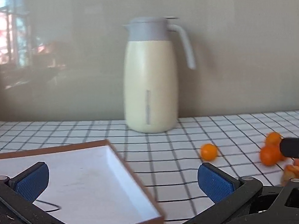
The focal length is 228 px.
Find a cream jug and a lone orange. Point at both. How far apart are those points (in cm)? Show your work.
Cream jug: pixel (150, 76), depth ~ 50.1 cm
Lone orange: pixel (208, 152), depth ~ 38.2 cm
Gap in the image plane ~ 17.6 cm
Depth gap = 50.1 - 38.2 = 11.9 cm
Distance = sqrt(gap in the image plane**2 + depth gap**2) = sqrt(17.6**2 + 11.9**2) = 21.2 cm
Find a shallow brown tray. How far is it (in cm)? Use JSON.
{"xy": [93, 173], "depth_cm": 36.7}
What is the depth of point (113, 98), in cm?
66.5
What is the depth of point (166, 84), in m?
0.513
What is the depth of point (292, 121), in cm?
53.8
